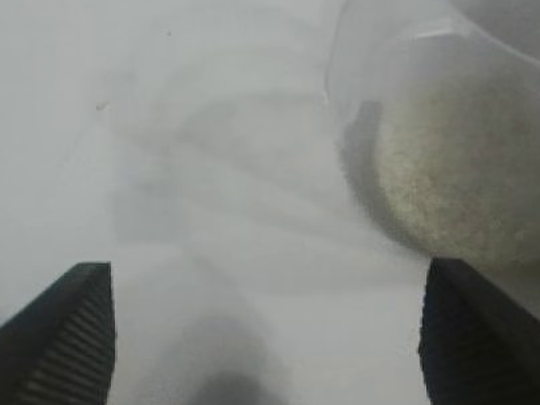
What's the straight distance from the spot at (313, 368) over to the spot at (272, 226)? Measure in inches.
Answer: My estimate is 1.6 in.
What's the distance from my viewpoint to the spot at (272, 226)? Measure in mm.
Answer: Estimated at 194 mm.
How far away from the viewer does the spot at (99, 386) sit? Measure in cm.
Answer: Maybe 11.7 cm.
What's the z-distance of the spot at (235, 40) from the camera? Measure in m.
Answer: Somewhere near 0.238 m.
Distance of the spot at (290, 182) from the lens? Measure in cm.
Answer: That's 20.4 cm.
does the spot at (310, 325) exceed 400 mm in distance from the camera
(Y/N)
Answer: N
